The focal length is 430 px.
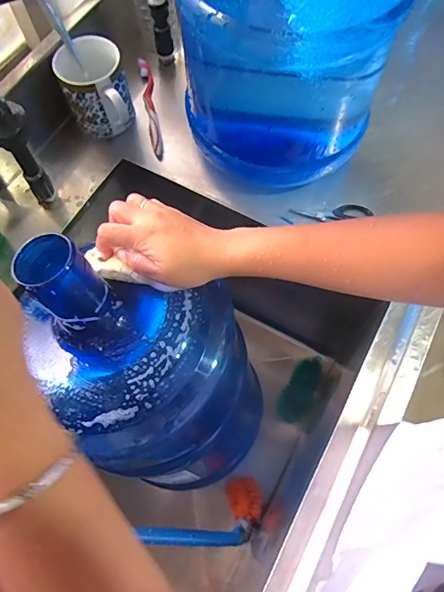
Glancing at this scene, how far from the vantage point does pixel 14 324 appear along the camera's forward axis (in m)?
0.196

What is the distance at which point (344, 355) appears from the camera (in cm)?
86.7

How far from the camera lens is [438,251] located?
345mm

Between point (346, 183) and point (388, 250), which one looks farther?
point (346, 183)

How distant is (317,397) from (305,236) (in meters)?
0.525

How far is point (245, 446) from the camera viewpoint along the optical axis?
2.346 feet

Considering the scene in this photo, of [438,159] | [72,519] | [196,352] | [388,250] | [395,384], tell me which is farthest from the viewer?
[438,159]

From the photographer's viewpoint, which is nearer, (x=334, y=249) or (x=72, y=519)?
(x=72, y=519)

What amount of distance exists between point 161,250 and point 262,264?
3.71 inches

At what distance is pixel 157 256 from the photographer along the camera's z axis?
399mm

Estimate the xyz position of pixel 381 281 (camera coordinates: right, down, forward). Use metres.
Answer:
(0.138, -0.013, 0.373)

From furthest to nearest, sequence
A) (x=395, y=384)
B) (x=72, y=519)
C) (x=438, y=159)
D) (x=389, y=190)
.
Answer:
(x=438, y=159) → (x=389, y=190) → (x=395, y=384) → (x=72, y=519)

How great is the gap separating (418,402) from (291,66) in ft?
3.796

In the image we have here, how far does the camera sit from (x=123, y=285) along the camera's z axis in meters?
0.431

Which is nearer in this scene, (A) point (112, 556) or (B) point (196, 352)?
(A) point (112, 556)

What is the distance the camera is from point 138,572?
23.7 centimetres

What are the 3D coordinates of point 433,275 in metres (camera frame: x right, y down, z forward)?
(0.173, -0.017, 0.352)

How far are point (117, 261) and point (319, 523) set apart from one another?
0.336m

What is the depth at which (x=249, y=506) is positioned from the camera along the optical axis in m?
0.709

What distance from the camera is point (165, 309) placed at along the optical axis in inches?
16.42

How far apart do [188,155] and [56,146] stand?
0.204m

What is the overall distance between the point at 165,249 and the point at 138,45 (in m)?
0.498

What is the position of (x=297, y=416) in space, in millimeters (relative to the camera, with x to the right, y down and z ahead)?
(146, 232, 831)
